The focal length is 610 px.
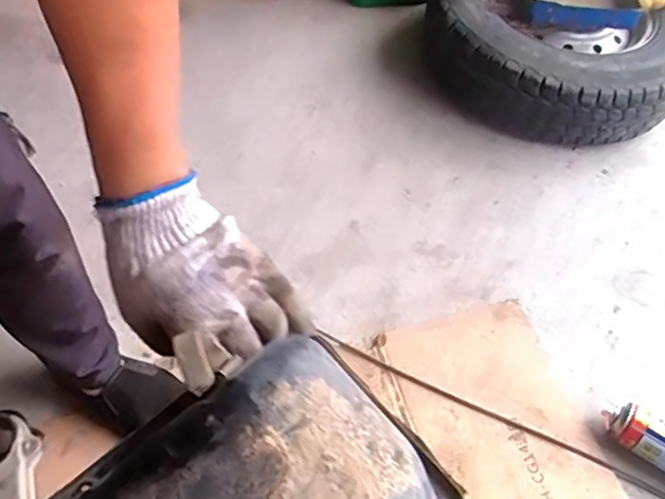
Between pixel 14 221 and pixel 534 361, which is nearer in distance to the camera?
pixel 14 221

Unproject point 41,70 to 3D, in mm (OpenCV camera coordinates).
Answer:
(-686, -424, 1436)

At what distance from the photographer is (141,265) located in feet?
1.31

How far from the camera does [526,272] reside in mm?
1138

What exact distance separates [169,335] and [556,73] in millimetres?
1048

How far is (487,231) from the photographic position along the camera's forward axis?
1.20 m

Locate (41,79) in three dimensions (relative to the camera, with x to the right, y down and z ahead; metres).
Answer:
(-0.685, -0.400, 1.434)

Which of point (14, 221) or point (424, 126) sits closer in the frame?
point (14, 221)

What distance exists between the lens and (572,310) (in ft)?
3.61

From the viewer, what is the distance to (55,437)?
0.88 meters

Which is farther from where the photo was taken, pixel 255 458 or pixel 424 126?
pixel 424 126

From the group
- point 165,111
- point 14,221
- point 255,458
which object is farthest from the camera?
point 14,221

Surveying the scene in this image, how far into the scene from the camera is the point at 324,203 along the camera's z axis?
47.51 inches

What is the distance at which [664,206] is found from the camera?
4.085 ft

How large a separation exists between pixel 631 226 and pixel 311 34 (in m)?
0.86

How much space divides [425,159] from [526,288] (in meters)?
0.36

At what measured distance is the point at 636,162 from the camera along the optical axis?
130.7 cm

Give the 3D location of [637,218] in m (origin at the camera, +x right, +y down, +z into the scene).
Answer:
(0.622, -0.063, 1.230)

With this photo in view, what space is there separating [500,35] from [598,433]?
2.579ft

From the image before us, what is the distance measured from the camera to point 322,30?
1515 mm

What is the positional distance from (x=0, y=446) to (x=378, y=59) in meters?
1.16

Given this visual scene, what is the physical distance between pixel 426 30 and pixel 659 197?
2.095ft

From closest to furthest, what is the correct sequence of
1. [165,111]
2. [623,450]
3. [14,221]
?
[165,111] → [14,221] → [623,450]
